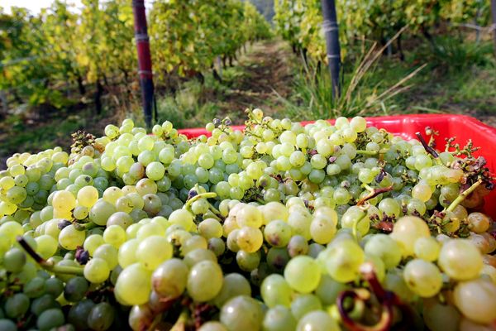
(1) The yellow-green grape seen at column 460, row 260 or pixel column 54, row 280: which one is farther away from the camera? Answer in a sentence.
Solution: Comparing how far the yellow-green grape seen at column 460, row 260 and pixel column 54, row 280 are from the camera, the farther is pixel column 54, row 280.
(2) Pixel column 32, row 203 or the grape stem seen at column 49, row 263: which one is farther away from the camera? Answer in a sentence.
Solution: Comparing how far pixel column 32, row 203 and the grape stem seen at column 49, row 263 are from the camera, the farther is pixel column 32, row 203.
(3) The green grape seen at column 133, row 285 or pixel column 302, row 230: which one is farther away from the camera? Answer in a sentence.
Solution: Comparing how far the green grape seen at column 133, row 285 and pixel column 302, row 230 are from the camera, the farther is pixel column 302, row 230.
